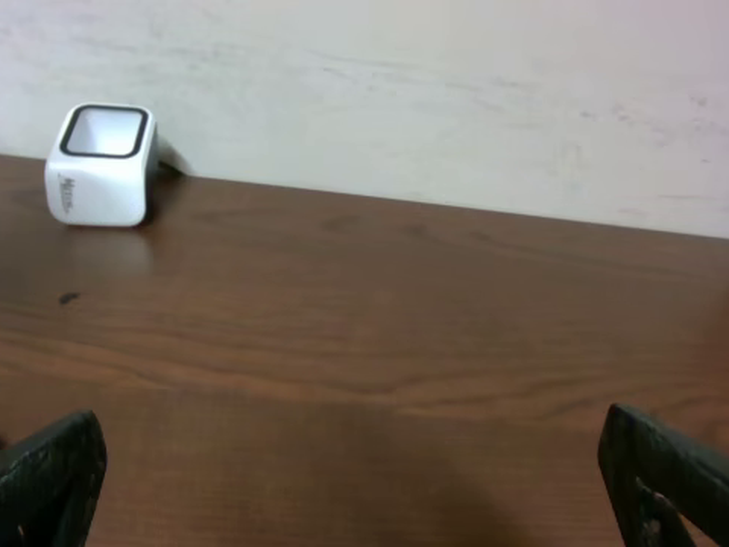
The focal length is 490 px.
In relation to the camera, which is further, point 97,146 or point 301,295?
point 97,146

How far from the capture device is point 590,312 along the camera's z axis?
0.459m

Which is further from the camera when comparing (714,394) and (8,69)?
(8,69)

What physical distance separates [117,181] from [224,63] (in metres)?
0.186

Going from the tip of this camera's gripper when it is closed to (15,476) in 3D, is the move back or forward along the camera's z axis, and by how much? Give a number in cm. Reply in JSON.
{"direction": "back", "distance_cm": 2.8}

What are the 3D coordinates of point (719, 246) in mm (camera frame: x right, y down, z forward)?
(445, -34, 634)

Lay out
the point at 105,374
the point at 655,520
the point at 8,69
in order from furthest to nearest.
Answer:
the point at 8,69, the point at 105,374, the point at 655,520

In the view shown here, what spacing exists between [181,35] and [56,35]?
136 mm

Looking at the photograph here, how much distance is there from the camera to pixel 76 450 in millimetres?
83

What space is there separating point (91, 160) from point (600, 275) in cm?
51.4

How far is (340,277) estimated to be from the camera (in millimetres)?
447

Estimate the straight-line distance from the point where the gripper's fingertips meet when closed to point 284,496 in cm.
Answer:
18.8

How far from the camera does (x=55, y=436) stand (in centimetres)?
7.7

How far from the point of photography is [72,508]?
0.082m

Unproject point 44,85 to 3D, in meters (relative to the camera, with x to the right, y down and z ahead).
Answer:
(-0.362, -0.213, 0.537)

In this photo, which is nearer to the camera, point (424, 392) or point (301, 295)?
point (424, 392)

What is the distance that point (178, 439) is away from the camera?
278 mm

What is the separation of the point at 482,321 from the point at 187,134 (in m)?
0.398

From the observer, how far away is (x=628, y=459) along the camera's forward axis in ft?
0.296

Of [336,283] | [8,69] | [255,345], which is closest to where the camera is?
[255,345]

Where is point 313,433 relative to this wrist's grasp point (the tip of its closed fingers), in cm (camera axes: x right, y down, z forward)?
(-2.6, 6.2, 20.1)

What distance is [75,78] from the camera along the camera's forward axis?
0.534 m

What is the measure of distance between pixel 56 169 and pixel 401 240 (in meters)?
0.336

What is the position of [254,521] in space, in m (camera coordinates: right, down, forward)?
(-0.055, 0.125, 0.245)

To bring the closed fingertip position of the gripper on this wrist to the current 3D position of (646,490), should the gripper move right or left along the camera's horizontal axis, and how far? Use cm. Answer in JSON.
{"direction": "right", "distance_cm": 5.2}

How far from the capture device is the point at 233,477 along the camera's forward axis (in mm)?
263

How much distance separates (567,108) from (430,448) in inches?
17.23
